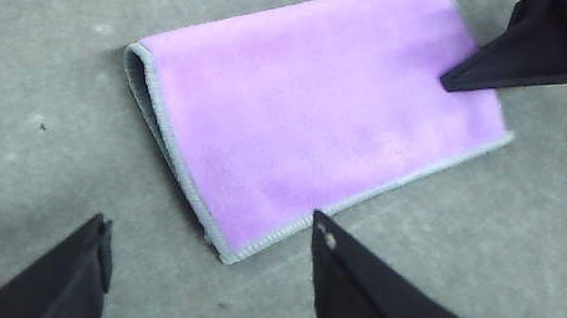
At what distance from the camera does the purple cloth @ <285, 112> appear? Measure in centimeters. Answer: 32.3 cm.
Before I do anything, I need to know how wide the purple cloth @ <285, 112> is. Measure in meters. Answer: 0.124 m.
